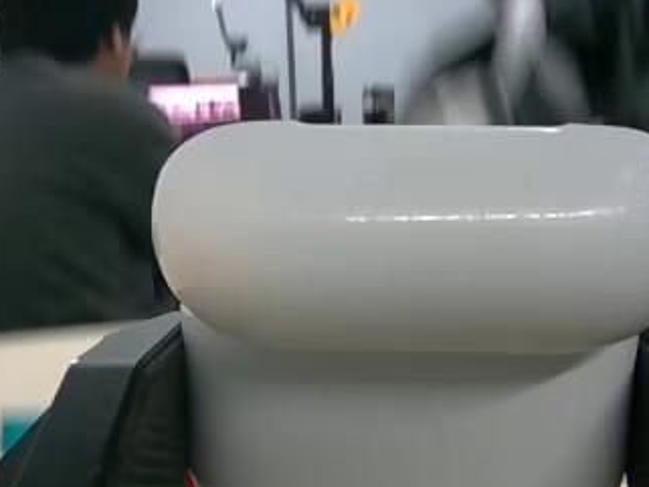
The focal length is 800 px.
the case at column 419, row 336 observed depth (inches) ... 3.1
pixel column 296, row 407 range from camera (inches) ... 3.4
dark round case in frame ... No
